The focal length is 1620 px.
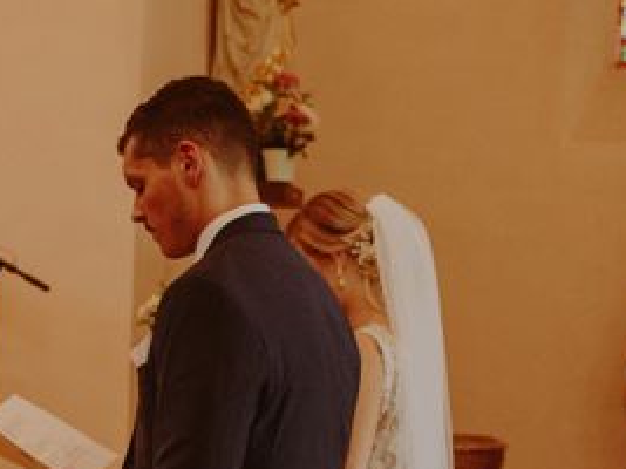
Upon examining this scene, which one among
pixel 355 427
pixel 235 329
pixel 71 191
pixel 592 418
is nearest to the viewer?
pixel 235 329

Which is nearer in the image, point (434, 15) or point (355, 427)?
point (355, 427)

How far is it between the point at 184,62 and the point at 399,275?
2799 mm

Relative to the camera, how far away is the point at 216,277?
224cm

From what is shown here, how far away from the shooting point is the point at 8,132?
5.50 m

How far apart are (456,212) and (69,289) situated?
2.29 m

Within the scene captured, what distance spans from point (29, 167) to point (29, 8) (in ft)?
1.79

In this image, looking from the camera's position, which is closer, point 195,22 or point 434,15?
point 195,22

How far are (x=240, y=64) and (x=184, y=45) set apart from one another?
382 millimetres

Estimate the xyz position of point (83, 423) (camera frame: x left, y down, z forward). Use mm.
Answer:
(771, 633, 5371)

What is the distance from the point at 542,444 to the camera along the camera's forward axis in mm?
7078

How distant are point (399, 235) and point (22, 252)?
7.70 feet

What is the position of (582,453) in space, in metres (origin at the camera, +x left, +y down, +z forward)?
(-1.17, 0.95, 7.05)

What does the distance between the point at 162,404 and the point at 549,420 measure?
5.04 m

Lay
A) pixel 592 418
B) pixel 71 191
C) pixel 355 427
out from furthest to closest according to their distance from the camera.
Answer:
1. pixel 592 418
2. pixel 71 191
3. pixel 355 427

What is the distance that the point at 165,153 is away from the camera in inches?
93.1

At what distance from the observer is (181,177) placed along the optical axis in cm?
236

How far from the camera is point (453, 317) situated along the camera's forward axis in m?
7.17

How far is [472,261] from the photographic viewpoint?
716 centimetres

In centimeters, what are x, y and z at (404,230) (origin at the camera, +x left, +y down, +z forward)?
(-19, -1, 345)

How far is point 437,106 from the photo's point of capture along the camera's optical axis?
7216mm

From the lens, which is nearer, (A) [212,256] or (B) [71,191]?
(A) [212,256]

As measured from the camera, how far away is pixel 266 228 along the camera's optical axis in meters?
2.38
